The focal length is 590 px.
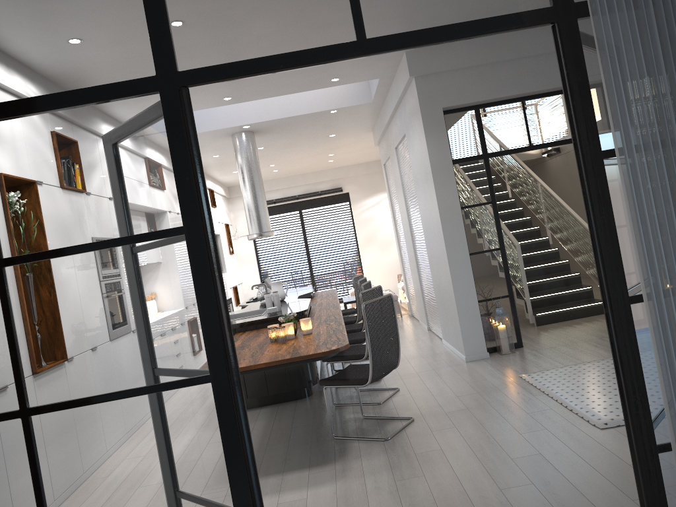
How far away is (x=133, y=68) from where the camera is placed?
6.58ft

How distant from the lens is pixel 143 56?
201 cm

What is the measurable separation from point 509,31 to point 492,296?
4.71 metres

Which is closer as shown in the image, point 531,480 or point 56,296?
point 56,296

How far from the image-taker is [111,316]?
1993mm

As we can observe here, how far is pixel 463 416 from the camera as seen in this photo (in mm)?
4492

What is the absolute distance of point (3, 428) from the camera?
1.98 metres

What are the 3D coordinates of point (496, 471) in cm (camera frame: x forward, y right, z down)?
(343, 93, 136)

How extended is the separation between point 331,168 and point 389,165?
500 centimetres

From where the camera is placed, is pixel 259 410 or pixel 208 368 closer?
pixel 208 368

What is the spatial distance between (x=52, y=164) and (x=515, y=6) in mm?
1685

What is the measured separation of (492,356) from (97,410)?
4939mm

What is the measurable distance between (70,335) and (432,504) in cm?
214

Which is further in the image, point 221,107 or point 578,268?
point 578,268

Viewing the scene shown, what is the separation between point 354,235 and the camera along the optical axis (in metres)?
14.8

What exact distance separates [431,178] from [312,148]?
16.9 feet

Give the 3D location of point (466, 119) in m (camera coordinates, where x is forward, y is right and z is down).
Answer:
(6.43, 1.41, -1.31)

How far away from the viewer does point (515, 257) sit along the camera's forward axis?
7612 millimetres

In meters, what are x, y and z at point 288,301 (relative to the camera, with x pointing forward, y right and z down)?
(7.25, -0.62, 0.78)

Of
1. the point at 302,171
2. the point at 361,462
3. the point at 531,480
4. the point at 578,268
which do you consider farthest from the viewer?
the point at 302,171

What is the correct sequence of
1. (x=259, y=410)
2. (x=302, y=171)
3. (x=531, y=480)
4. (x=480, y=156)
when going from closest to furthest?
1. (x=531, y=480)
2. (x=259, y=410)
3. (x=480, y=156)
4. (x=302, y=171)

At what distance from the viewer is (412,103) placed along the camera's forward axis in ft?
21.7

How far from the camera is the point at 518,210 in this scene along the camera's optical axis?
32.0ft
